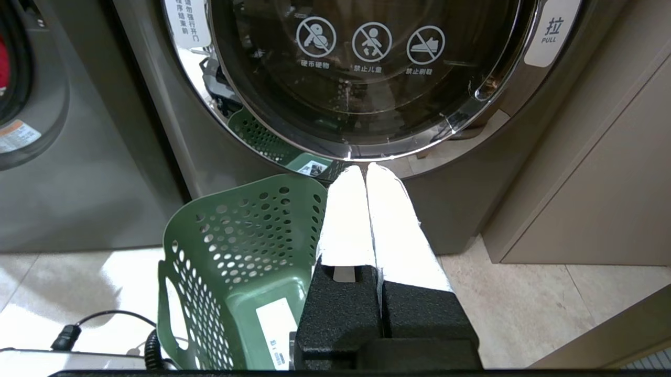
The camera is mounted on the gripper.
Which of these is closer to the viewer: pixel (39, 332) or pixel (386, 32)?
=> The closer one is pixel (386, 32).
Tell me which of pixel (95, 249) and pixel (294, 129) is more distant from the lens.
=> Pixel (95, 249), I'd say.
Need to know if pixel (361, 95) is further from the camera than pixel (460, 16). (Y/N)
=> Y
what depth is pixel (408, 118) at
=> It's roughly 21.1 in from the lens.
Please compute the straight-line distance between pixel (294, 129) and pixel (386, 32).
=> Close to 7.7 in.
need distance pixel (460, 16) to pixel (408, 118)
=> roughly 6.2 in
